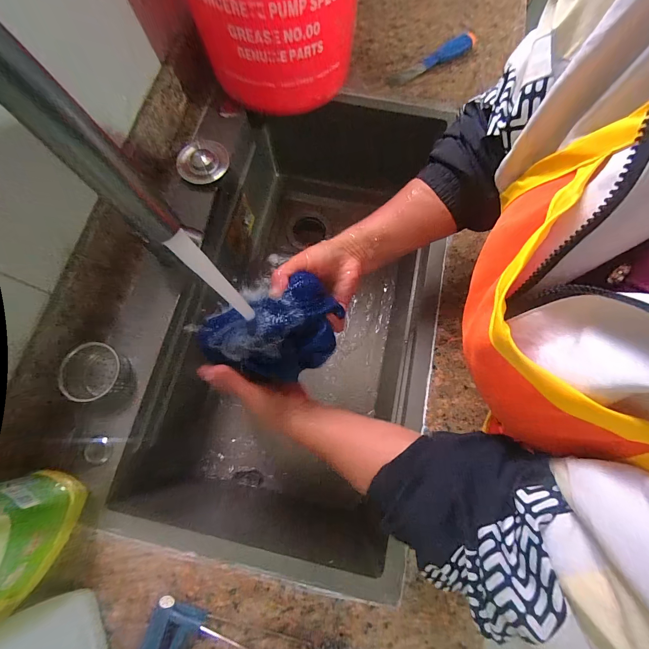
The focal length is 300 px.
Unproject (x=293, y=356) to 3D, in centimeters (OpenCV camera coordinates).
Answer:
(-3.3, 3.4, 32.7)

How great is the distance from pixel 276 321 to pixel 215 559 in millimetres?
299

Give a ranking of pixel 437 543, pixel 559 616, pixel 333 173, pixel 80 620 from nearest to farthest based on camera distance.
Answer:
pixel 559 616, pixel 437 543, pixel 80 620, pixel 333 173

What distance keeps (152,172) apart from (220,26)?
0.742 feet

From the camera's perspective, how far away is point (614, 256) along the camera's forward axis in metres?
0.15

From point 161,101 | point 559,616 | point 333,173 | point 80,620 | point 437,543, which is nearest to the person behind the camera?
point 559,616

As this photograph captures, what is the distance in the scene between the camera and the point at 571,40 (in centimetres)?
17.5

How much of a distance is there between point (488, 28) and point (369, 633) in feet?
3.24

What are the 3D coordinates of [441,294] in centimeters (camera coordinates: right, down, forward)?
(17.3, -4.4, 44.8)

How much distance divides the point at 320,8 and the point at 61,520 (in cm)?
69.6

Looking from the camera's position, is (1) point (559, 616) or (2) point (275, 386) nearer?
(1) point (559, 616)

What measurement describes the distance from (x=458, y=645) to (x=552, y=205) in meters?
0.46

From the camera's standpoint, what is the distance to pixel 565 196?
0.566 ft

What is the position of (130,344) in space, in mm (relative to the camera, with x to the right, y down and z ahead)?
(-274, 28, 427)

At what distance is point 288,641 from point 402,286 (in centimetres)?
55.8

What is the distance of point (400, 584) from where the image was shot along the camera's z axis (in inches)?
13.92

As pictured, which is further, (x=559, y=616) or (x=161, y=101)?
(x=161, y=101)

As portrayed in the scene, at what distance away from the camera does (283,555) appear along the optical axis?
0.36 m

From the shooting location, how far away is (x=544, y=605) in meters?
0.16

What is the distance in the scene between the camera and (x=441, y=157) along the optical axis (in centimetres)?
31.4

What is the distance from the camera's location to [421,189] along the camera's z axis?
1.062 ft

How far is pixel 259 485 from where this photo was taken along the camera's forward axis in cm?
55.1

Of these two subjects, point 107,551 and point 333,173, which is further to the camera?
point 333,173
